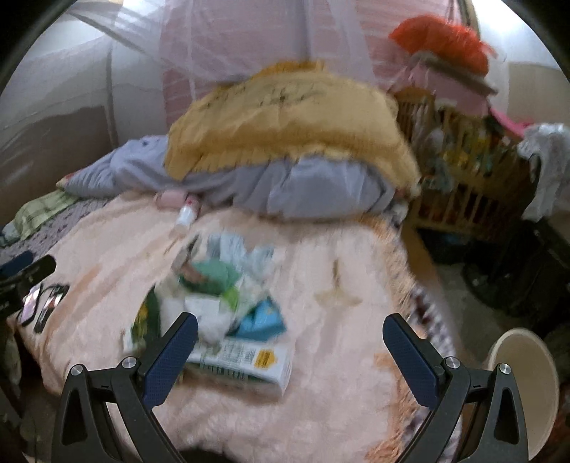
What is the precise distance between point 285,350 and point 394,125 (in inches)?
20.59

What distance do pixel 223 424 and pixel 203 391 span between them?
0.157ft

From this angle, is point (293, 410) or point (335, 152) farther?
point (335, 152)

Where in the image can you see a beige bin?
[527, 385]

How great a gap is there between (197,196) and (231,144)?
0.180 m

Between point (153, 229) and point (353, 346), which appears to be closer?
point (353, 346)

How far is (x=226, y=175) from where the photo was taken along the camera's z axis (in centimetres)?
49.1

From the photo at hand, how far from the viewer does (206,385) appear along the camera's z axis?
20.7 centimetres

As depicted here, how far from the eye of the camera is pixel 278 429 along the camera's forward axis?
0.548 ft

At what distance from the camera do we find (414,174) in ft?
1.321

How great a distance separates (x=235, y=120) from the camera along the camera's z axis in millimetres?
455

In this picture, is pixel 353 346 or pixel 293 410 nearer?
pixel 293 410

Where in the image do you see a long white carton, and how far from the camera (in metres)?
(246, 360), 0.201 metres

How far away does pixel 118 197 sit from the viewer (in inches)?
26.91

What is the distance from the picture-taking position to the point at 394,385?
0.642ft

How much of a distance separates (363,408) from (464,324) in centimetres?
91.6

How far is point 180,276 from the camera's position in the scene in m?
0.310

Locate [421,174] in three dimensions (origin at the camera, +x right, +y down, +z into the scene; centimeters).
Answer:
(59.5, -34.7, 79.8)

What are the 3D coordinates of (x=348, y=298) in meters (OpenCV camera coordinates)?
(0.092, 0.068, 0.313)
